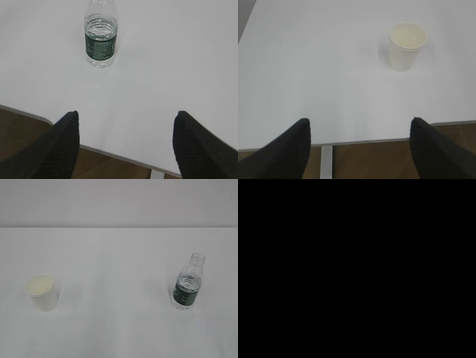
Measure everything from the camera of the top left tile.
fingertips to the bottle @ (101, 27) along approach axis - 260 millimeters.
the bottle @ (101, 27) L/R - Left.
